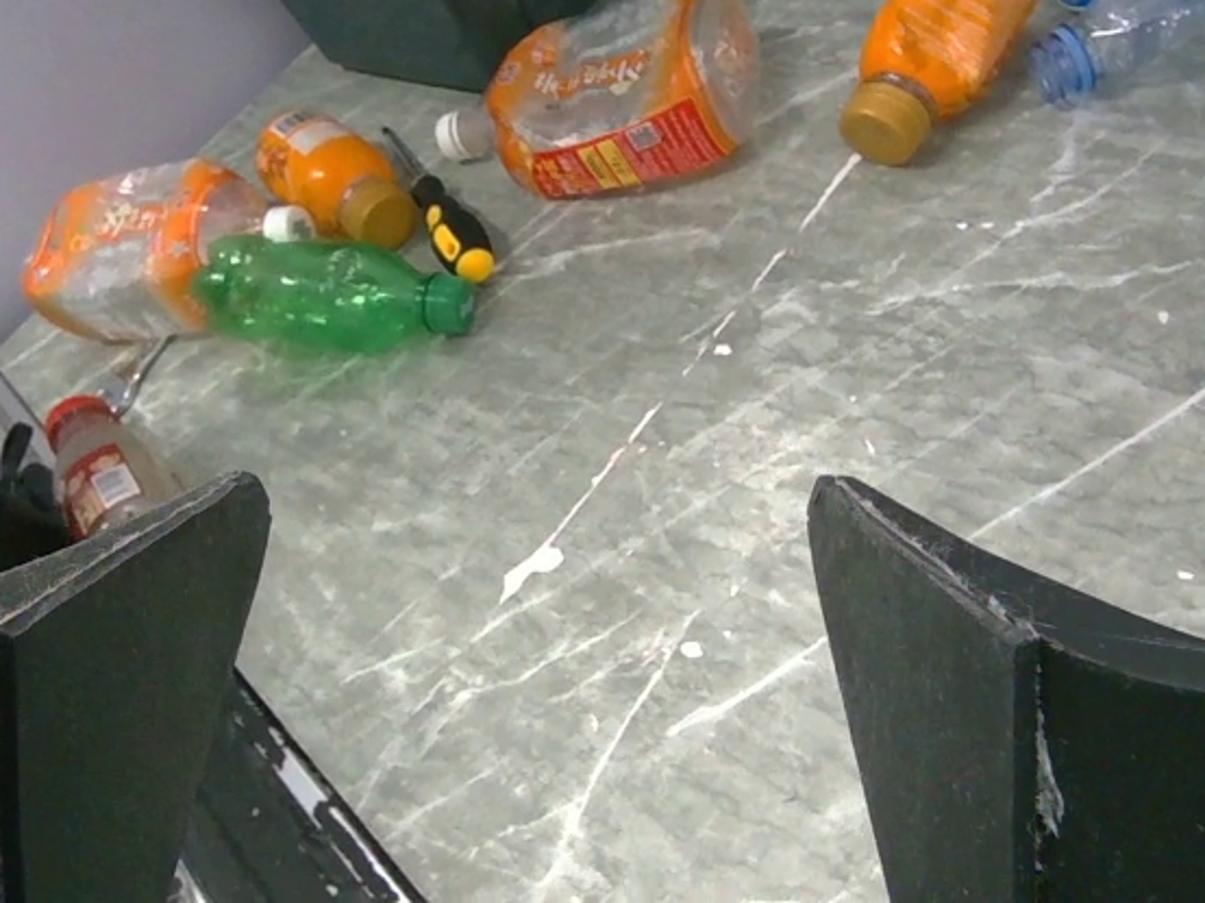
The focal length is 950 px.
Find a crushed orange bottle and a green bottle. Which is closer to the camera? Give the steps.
Crushed orange bottle: pixel (962, 1), depth ≈ 43.7 cm
Green bottle: pixel (303, 294), depth ≈ 51.1 cm
Comparison: 43.7 < 51.1
Closer: crushed orange bottle
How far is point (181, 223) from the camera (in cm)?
56.6
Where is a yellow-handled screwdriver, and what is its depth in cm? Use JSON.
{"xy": [457, 229], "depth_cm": 52.3}
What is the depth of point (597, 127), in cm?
49.3
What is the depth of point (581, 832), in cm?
34.2
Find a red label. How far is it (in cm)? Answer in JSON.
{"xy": [668, 146], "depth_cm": 48.6}
